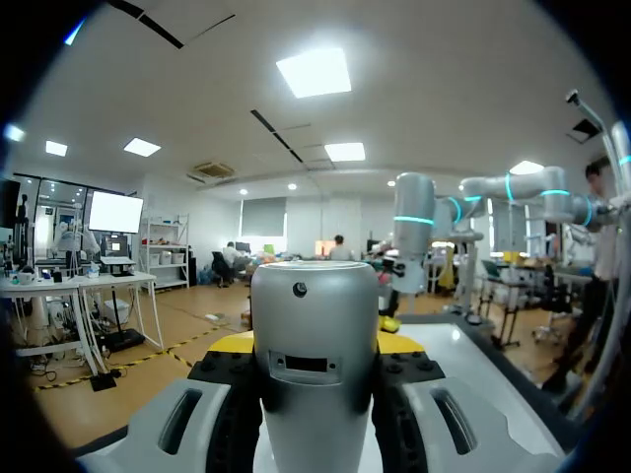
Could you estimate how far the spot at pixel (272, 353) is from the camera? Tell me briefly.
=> In this image, the depth of the spot at pixel (272, 353) is roughly 6.9 cm.
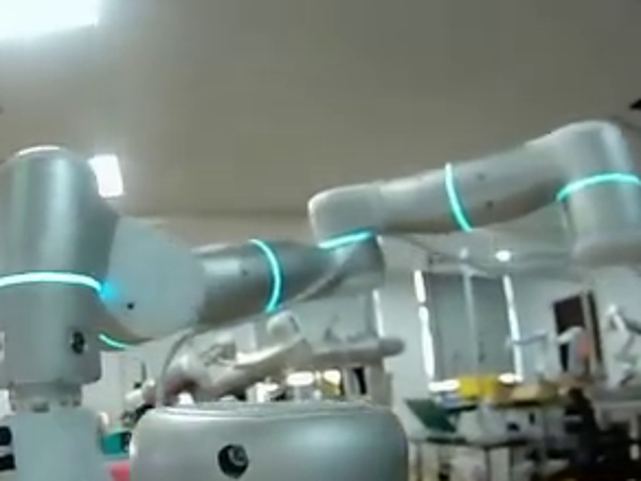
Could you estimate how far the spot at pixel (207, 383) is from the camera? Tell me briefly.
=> In this image, the depth of the spot at pixel (207, 383) is roughly 148.4 cm.
